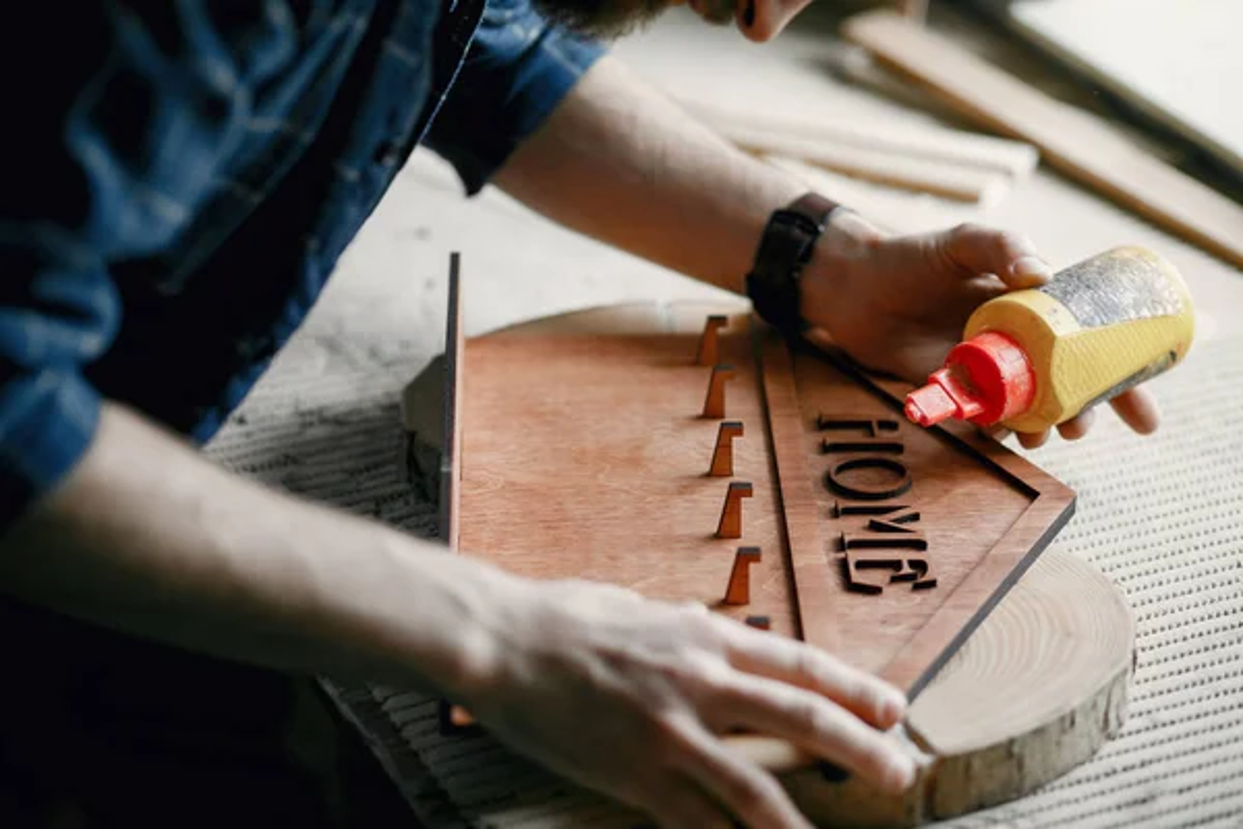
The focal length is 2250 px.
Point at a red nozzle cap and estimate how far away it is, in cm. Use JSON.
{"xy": [976, 384], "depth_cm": 116.7}
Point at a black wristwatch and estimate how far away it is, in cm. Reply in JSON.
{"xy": [786, 260], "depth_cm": 127.5}
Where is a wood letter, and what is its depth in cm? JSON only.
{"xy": [873, 488], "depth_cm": 117.4}
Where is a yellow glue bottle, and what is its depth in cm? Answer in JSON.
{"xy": [1063, 345], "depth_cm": 115.2}
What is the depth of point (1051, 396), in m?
1.16
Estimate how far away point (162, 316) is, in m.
1.05
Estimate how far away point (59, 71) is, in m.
0.90
